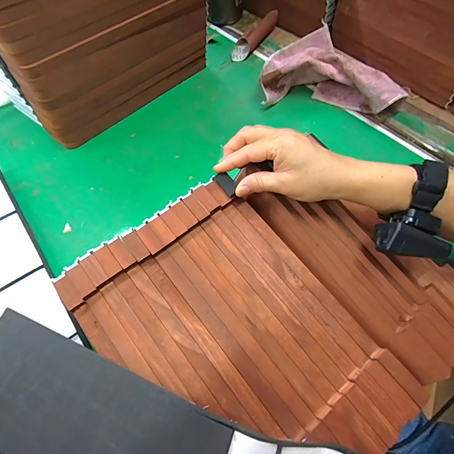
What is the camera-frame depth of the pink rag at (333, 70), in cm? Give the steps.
Edge pixels: (259, 81), (407, 93)
Actual size across the line of sight ≈ 25.5 cm
Apparent size = sqrt((407 - 259)^2 + (93 - 81)^2) = 148 px
Focal length ≈ 300 px
Distance = focal length * actual size / apparent size = 300 * 25.5 / 148 = 51.7 cm
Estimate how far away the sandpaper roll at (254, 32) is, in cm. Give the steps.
Edge pixels: (277, 11), (231, 60)
Actual size across the line of sight ≈ 13.4 cm
Apparent size = sqrt((277 - 231)^2 + (60 - 11)^2) = 67 px
Distance = focal length * actual size / apparent size = 300 * 13.4 / 67 = 60.0 cm
